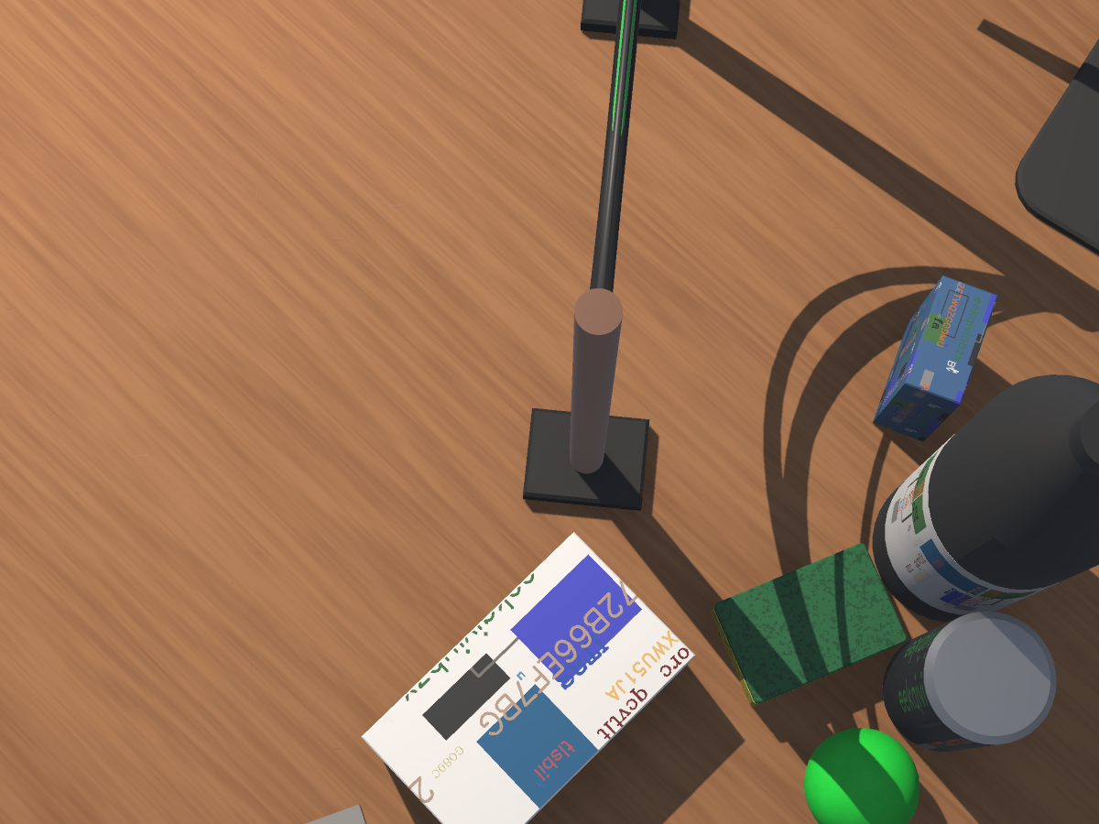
The box at pixel [935, 359] sits 93.0 centimetres from the camera.
The Euclidean distance from the sponge at pixel [808, 624] to the can at pixel [970, 683] measures 11.9 centimetres.
In this image, the depth of the sponge at pixel [808, 624] is roughly 96.8 centimetres.
Comparing how far the can at pixel [970, 683] and pixel [53, 103] are from the camera, the nearer is the can at pixel [970, 683].
Depth-wise, pixel [90, 352] exceeds pixel [931, 707] by 16.3 centimetres.
In camera coordinates, pixel [440, 783] has a depth of 91.8 centimetres.
Between pixel [896, 816] and pixel [781, 37], the greater distance from the camera belongs to pixel [781, 37].
Between the box at pixel [935, 359] and pixel [90, 352], the distance is 48.7 centimetres.
